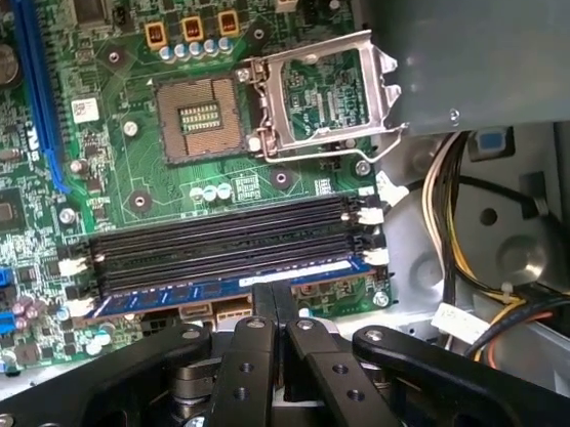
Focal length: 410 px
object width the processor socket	39 mm
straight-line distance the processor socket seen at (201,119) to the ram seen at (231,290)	87 mm
